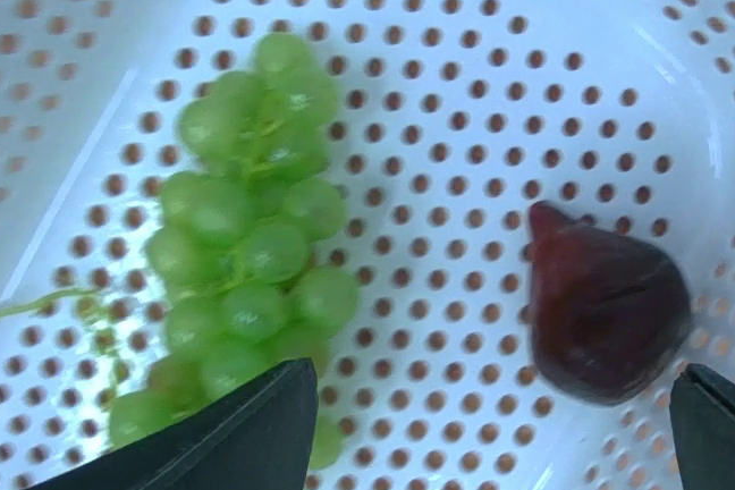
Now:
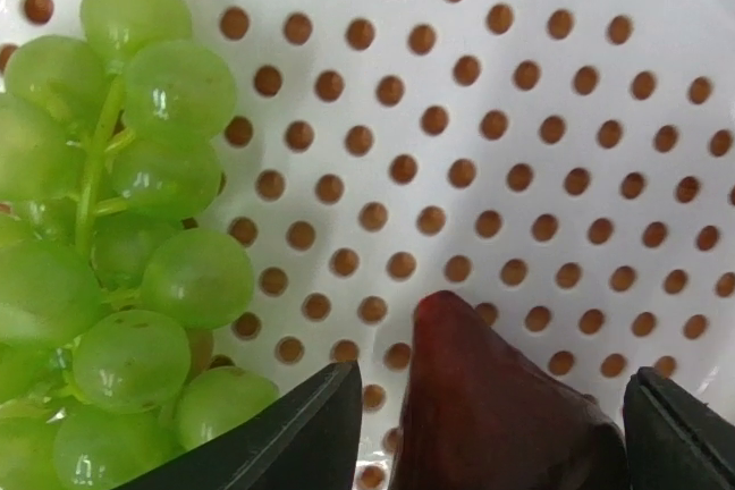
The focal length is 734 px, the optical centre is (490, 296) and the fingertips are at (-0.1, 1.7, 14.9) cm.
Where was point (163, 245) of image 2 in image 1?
[293, 187]
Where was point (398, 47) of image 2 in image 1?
[436, 76]
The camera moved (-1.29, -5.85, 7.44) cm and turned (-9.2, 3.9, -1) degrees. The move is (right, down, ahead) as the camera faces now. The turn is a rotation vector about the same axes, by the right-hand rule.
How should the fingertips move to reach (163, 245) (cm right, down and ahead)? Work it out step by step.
Same point in image 1: (293, 187)
Lens distortion: small
Without the rotation = (293, 187) rotated by (9.2, -3.9, 1) degrees = (233, 55)
Parallax in y = 55 - 245 = -190 px
Pixels from centre = 55 - 296 = -241 px
Depth = (focal length × move down - pixels from centre × move ahead) / parallax = (734 × (-5.85) - (-241) × 7.44) / (-190) = (-4293.9 - (-1793.04)) / (-190) = -2500.86 / (-190) = 13.2 cm
Right of the camera = (x - centre x) × depth / focal length = (163 - 490) × 13.2 / 734 = -5.9 cm
Down from the camera = (y - centre y) × depth / focal length = (245 - 296) × 13.2 / 734 = -0.9 cm
Offset = (right, down, depth) - fingertips = (-5.9, -0.9, 13.2) - (-0.1, 1.7, 14.9) = (-5.8, -2.6, -1.7) cm
Would closing now pinch that exact spot? no
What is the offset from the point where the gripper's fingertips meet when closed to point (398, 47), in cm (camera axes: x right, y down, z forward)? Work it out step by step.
Same point in image 1: (436, 76)
Lens distortion: small
Without the rotation = (436, 76) rotated by (9.2, -3.9, 1) degrees = (385, -64)
Parallax in y = -64 - 47 = -111 px
Pixels from centre = -64 - 296 = -360 px
Depth = (focal length × move down - pixels from centre × move ahead) / parallax = (734 × (-5.85) - (-360) × 7.44) / (-111) = (-4293.9 - (-2678.4)) / (-111) = -1615.5 / (-111) = 14.6 cm
Right of the camera = (x - centre x) × depth / focal length = (398 - 490) × 14.6 / 734 = -1.8 cm
Down from the camera = (y - centre y) × depth / focal length = (47 - 296) × 14.6 / 734 = -5.0 cm
Offset = (right, down, depth) - fingertips = (-1.8, -5.0, 14.6) - (-0.1, 1.7, 14.9) = (-1.7, -6.7, -0.3) cm
Would closing now pinch that exact spot? no
